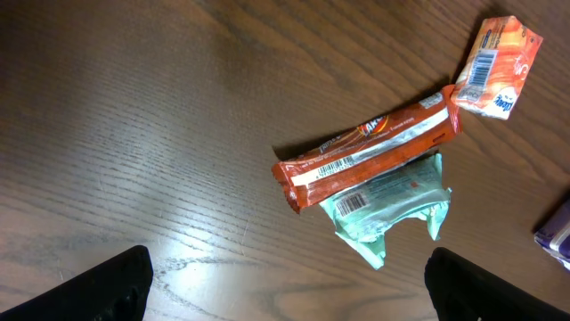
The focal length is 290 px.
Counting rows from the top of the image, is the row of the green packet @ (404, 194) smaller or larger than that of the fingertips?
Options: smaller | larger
smaller
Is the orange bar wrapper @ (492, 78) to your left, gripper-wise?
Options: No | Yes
No
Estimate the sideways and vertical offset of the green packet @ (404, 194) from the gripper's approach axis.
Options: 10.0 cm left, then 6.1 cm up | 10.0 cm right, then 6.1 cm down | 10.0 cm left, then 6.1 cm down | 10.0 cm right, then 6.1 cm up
10.0 cm right, then 6.1 cm down
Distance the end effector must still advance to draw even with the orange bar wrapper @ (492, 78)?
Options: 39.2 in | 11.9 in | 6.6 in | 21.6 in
6.6 in
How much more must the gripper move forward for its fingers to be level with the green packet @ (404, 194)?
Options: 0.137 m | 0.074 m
0.137 m
